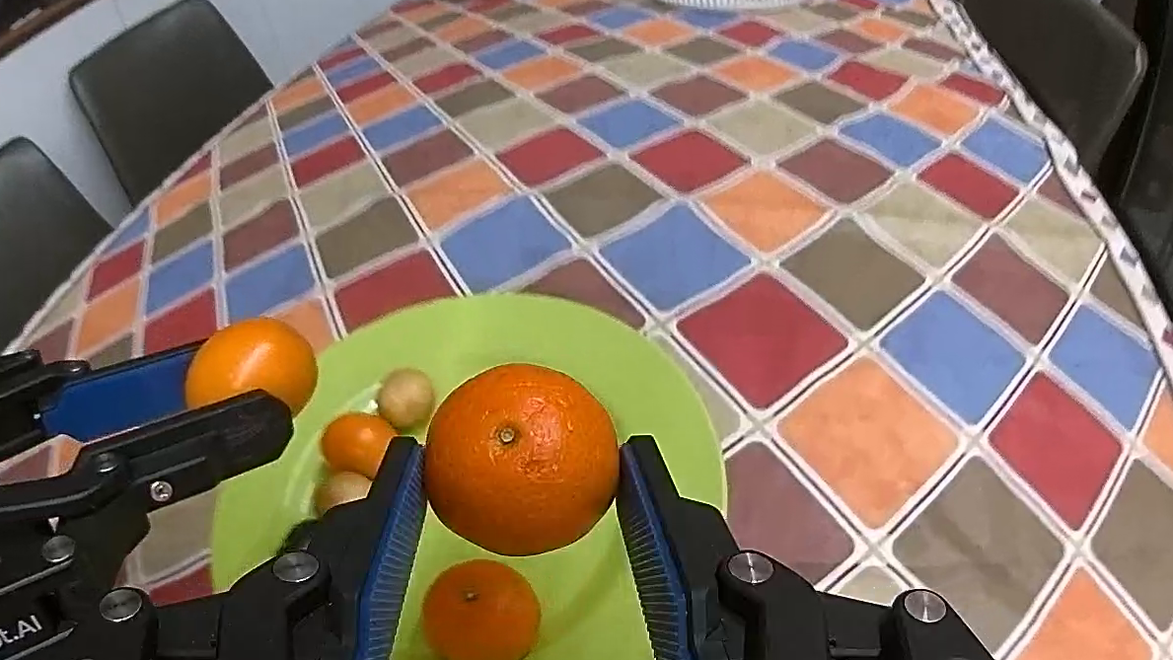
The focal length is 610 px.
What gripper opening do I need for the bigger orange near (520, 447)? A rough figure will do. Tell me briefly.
Close to 4cm.

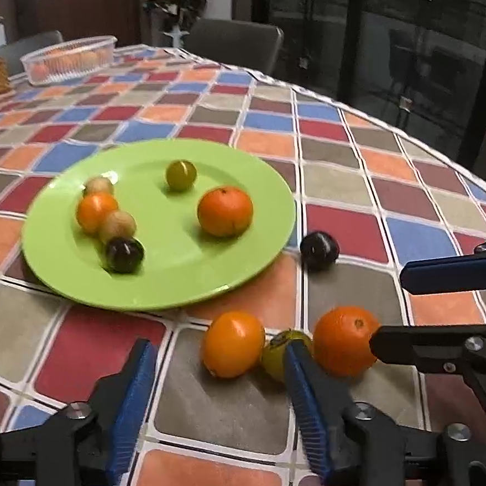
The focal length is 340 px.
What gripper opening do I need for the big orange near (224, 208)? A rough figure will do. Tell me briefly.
Close to 4cm.

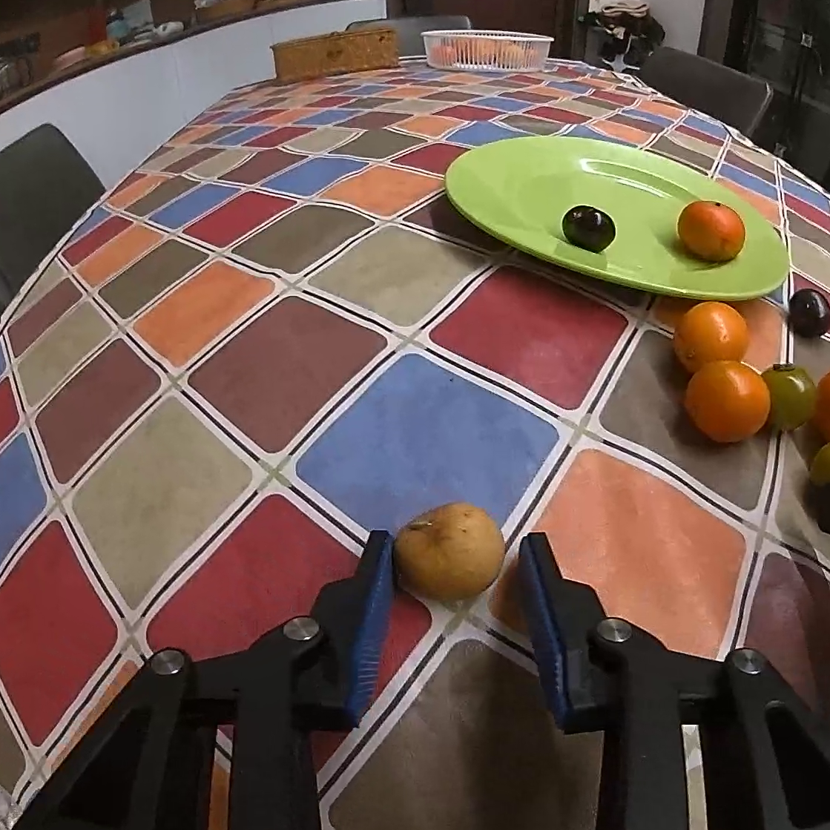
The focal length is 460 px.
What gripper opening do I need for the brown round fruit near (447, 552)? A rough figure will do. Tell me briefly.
Close to 3cm.

